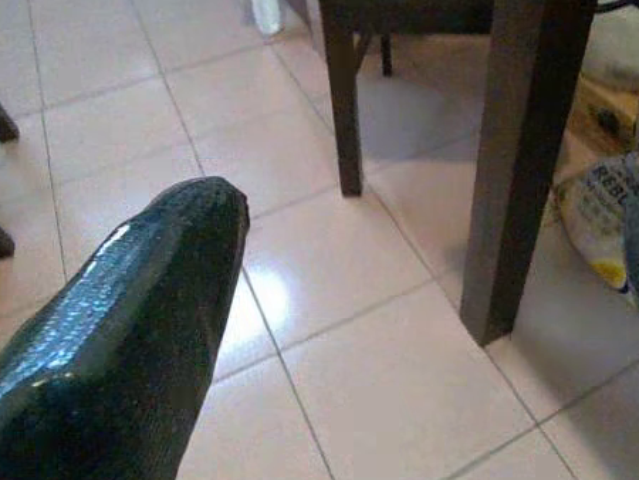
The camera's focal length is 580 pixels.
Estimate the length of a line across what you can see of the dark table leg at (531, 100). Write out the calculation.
True size: about 7.7 cm
Opposite edges: (486, 95), (569, 105)
Size in the image = sqrt((569 - 486)^2 + (105 - 95)^2) = 84 px
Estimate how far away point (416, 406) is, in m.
0.804
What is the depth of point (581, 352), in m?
0.852
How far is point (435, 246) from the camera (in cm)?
98.5
